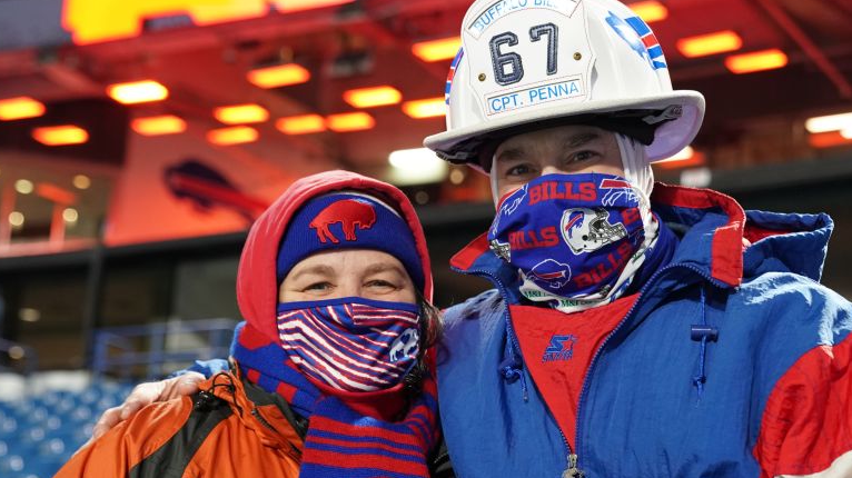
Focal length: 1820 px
Operator: How far from the camera would you say the striped face mask is? Answer in feet. Say it as you would aloud.
Robot: Seven feet.
Operator: Camera distance of the white fire helmet? Answer in feet. Say it as you would aloud.
Robot: Six feet.
